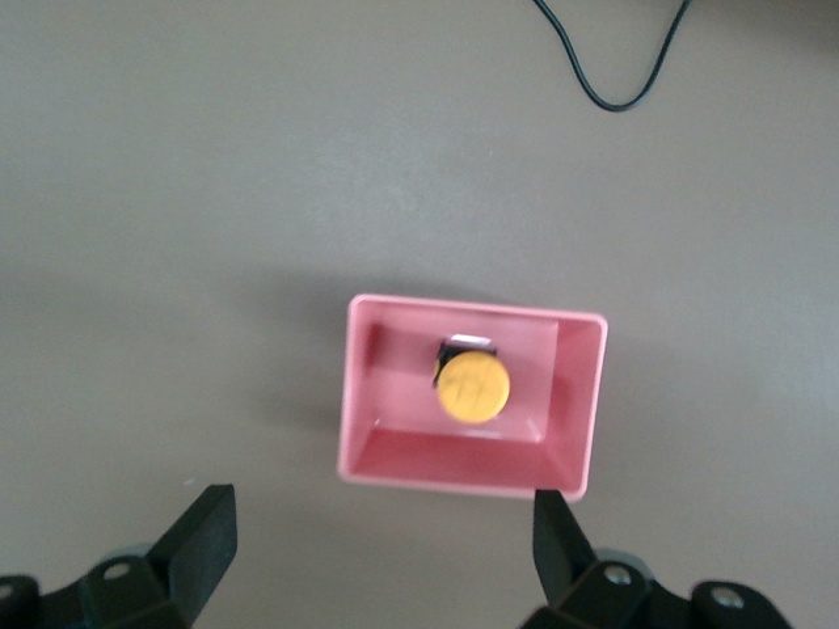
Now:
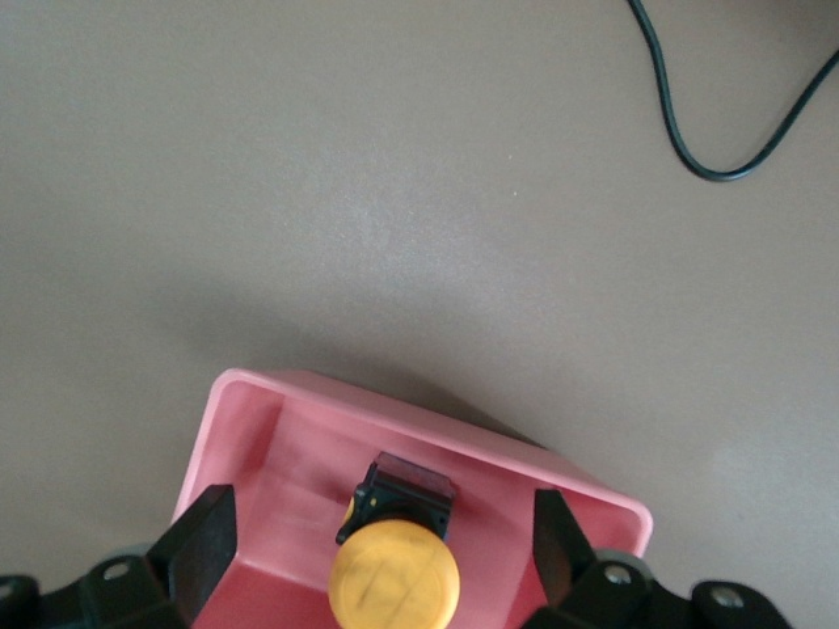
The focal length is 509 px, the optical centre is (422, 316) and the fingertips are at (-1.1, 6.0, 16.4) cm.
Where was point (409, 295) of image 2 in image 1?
[439, 235]
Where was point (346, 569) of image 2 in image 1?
[446, 382]
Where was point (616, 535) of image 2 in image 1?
[589, 343]
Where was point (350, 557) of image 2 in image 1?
[447, 376]
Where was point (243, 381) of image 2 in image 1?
[366, 300]
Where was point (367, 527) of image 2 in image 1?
[452, 360]
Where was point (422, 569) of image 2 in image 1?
[486, 372]
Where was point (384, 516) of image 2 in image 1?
[459, 353]
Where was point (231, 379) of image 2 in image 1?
[359, 300]
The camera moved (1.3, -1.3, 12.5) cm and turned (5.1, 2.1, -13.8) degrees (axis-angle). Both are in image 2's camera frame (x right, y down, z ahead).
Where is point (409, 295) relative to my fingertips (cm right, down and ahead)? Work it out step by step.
Same point in image 1: (439, 235)
Lens distortion: small, but the point shifts too little to triangulate reliably
Estimated depth ≈ 22.7 cm
Right of the camera = (x − centre x) × depth ÷ focal length = (409 − 422) × 22.7 ÷ 509 = -0.6 cm
Down from the camera = (y − centre y) × depth ÷ focal length = (295 − 316) × 22.7 ÷ 509 = -0.9 cm
From the fingertips = (right, down, depth) − fingertips = (-0.6, -0.9, 22.7) − (-1.1, 6.0, 16.4) = (0.5, -6.9, 6.3) cm
Would the fingertips close on that exact spot? no
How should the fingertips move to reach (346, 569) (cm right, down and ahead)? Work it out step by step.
Same point in image 1: (446, 382)
Lens distortion: small
Without the rotation = (446, 382) rotated by (-5.1, -2.1, 13.8) degrees = (406, 430)
Disparity in y = 430 − 569 = -139 px
Pixels from centre = 430 − 316 = 114 px
Depth = (focal length × move down − pixels from centre × move ahead) ÷ disparity = (509 × (-1.3) − 114 × 12.5) ÷ (-139) = (-661.7 − 1425) ÷ (-139) = -2086.7 ÷ (-139) = 15.0 cm
Right of the camera = (x − centre x) × depth ÷ focal length = (346 − 422) × 15.0 ÷ 509 = -2.2 cm
Down from the camera = (y − centre y) × depth ÷ focal length = (569 − 316) × 15.0 ÷ 509 = 7.5 cm
From the fingertips = (right, down, depth) − fingertips = (-2.2, 7.5, 15.0) − (-1.1, 6.0, 16.4) = (-1.1, 1.5, -1.4) cm
Would the fingertips close on that exact spot? maybe
